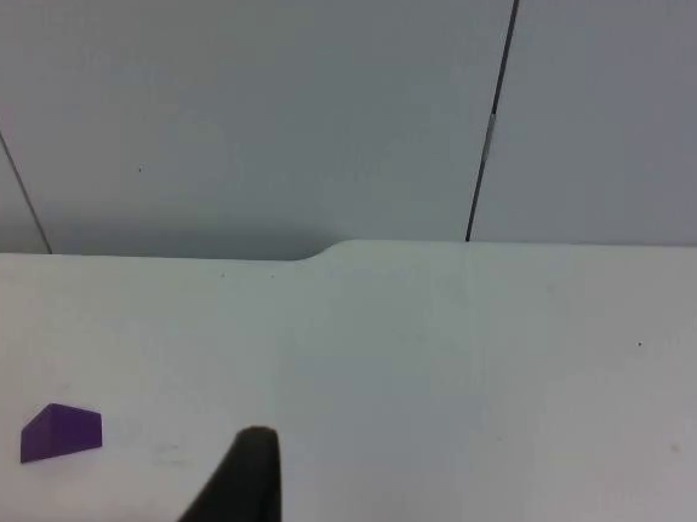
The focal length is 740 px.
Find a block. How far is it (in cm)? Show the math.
Location: (61, 432)
Opposite edges: (20, 437), (101, 420)
Apparent size = √((101 − 20)² + (437 − 420)²) = 83 px
Physical size ≈ 6.0 cm
Distance = focal length × physical size / apparent size = 740 × 6.0 / 83 = 53.5 cm
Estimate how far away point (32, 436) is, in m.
0.561
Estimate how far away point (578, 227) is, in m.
0.664
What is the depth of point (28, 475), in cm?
54.6
